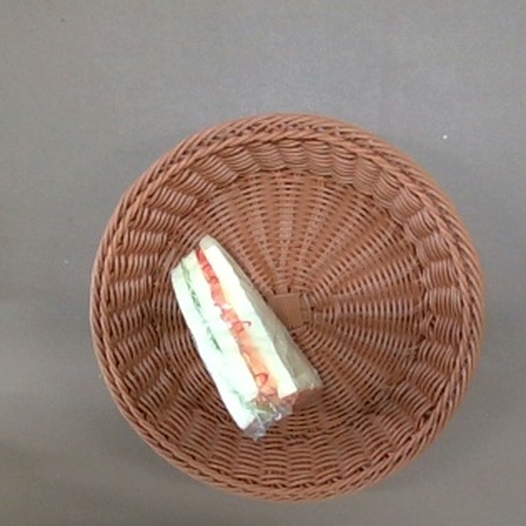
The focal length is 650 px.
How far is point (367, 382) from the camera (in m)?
0.53
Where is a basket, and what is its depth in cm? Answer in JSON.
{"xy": [393, 273], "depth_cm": 51.0}
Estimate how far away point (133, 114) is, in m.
0.50
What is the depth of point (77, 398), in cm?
55.9
